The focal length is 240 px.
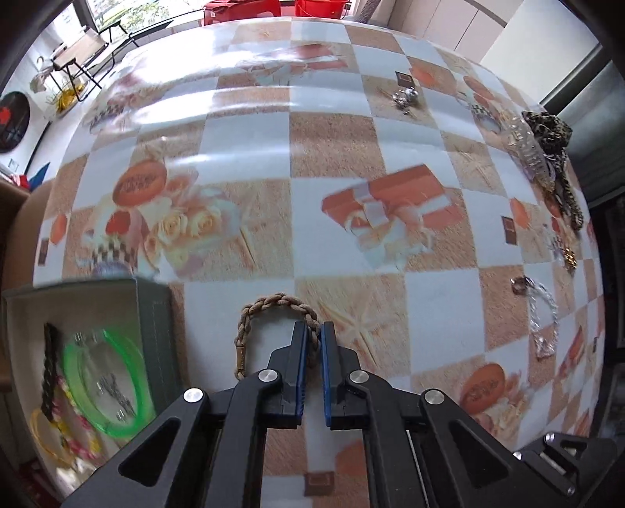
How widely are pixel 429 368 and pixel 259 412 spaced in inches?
4.55

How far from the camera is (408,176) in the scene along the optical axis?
0.516ft

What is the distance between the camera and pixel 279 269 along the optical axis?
0.444ft

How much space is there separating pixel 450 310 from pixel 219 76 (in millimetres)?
275

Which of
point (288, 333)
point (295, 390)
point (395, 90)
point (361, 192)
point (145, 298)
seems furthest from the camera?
point (395, 90)

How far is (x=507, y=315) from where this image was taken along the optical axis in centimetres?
14.6

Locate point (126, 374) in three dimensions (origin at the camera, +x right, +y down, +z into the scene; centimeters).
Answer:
(-12.0, 6.8, 10.7)

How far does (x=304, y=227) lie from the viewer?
142 millimetres

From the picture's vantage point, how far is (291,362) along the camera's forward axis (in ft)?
0.28

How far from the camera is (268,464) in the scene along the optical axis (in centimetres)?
11.1

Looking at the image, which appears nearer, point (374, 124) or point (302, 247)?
point (302, 247)

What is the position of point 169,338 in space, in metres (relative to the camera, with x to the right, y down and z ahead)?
(-0.082, 0.040, 0.114)

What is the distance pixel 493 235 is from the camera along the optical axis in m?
0.16

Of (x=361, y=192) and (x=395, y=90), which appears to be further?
(x=395, y=90)

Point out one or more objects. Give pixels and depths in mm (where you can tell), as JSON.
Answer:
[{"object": "braided brown bracelet", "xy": [270, 305]}, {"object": "green bangle", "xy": [106, 383]}, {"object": "grey-green jewelry box", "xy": [154, 313], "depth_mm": 103}, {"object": "leopard scrunchie", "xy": [547, 129]}]

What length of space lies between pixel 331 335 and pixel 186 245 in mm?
100

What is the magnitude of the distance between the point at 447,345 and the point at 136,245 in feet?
0.71

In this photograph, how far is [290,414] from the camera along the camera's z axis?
65mm
